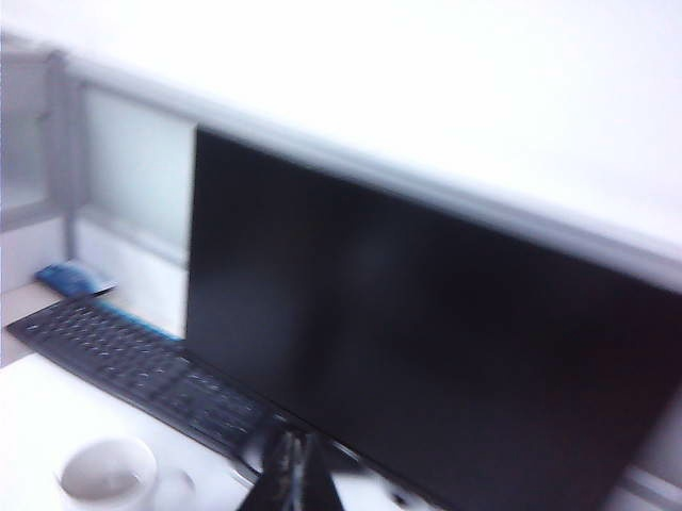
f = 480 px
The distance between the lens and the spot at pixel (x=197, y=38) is seventy-five centimetres.
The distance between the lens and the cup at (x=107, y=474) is fifty-one centimetres.
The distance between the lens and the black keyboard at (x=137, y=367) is seventy-three centimetres.
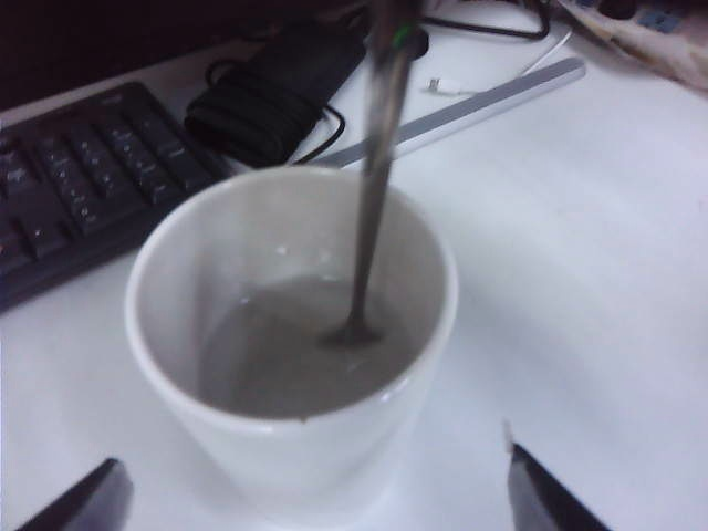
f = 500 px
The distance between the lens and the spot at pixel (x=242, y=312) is seventeen centimetres.
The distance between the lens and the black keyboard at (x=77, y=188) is twenty-nine centimetres.
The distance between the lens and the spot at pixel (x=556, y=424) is twenty-three centimetres.
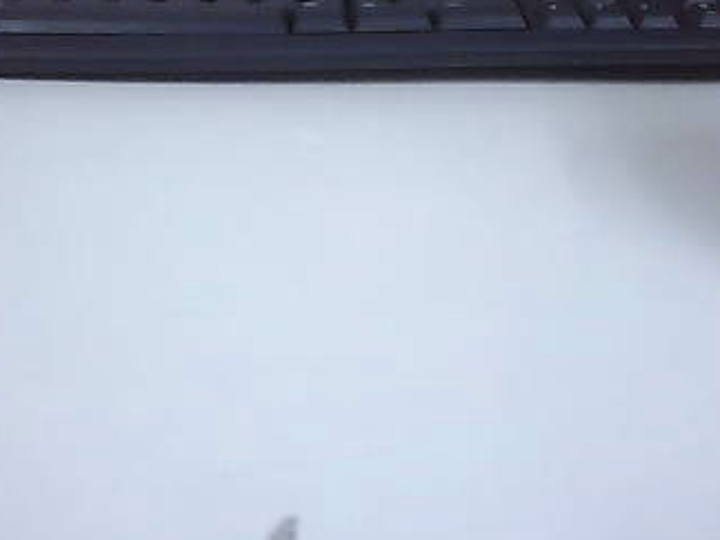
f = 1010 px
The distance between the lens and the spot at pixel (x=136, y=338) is twenty-seven centimetres.
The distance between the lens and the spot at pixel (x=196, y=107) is thirty-eight centimetres.
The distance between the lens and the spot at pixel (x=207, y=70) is thirty-nine centimetres.
